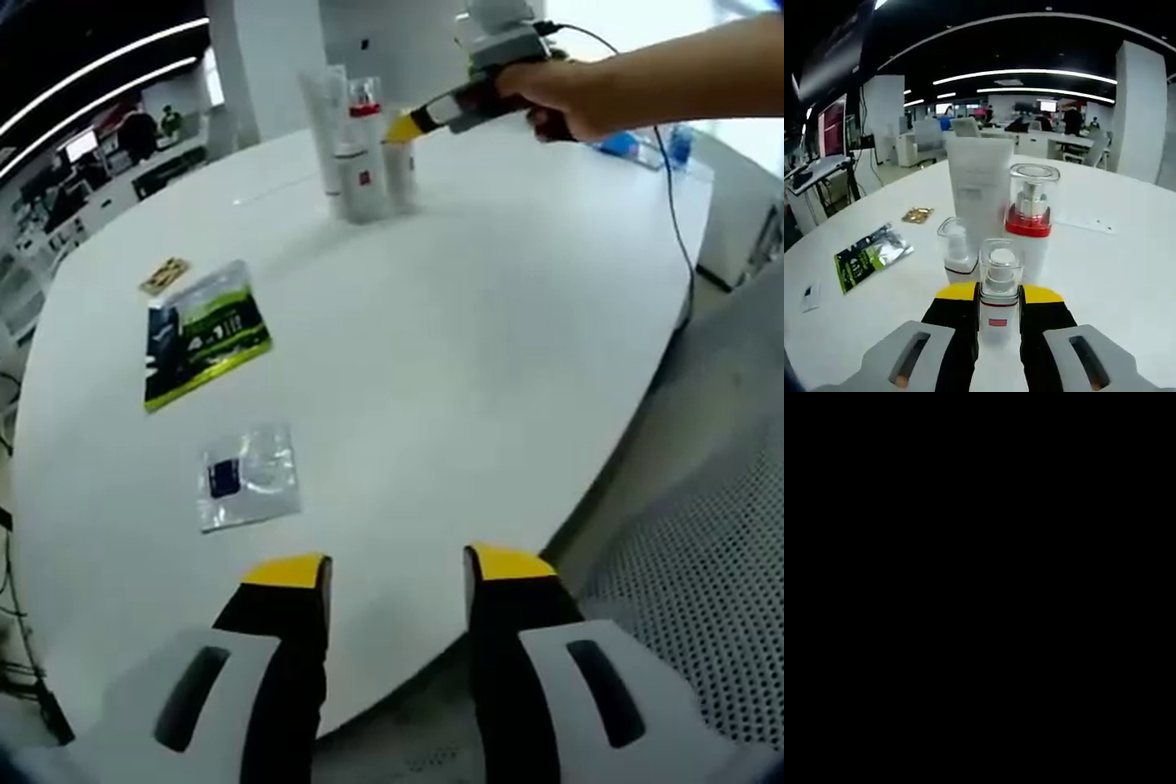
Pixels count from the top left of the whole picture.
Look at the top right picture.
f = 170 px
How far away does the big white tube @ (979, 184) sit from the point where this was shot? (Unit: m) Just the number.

0.139

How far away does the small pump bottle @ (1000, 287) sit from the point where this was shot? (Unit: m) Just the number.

0.096

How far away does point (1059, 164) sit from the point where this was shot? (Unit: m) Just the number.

0.778

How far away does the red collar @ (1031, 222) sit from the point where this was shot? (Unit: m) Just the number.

0.128

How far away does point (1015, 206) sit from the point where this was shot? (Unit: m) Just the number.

0.136

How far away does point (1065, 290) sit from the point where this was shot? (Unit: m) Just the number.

0.190

